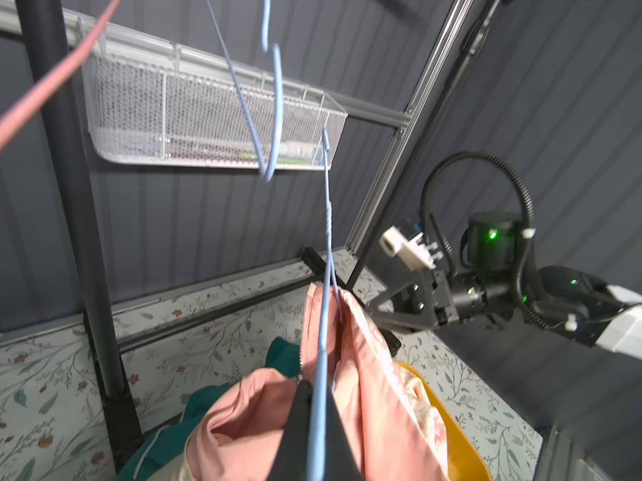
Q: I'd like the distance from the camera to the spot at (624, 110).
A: Approximately 543 millimeters.
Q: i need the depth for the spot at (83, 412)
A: Approximately 400 millimeters.
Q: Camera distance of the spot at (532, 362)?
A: Approximately 711 millimeters.
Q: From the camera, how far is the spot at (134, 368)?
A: Approximately 469 millimeters.
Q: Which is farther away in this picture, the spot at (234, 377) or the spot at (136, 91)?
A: The spot at (234, 377).
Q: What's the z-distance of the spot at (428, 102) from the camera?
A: Approximately 807 millimeters.
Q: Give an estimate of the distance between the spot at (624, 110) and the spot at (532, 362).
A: Approximately 557 millimeters.
